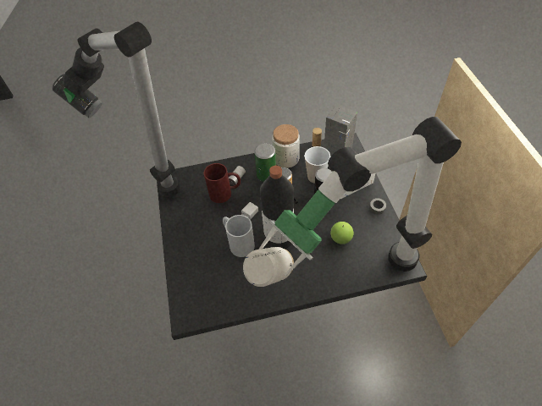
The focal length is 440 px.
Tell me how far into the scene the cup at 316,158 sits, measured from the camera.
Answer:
1.43 m
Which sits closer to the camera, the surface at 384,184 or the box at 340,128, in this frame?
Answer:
the box at 340,128
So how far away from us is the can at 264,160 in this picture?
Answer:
1.36 m
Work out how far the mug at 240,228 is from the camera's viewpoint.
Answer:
1.29 m
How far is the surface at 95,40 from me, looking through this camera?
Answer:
1.10 m
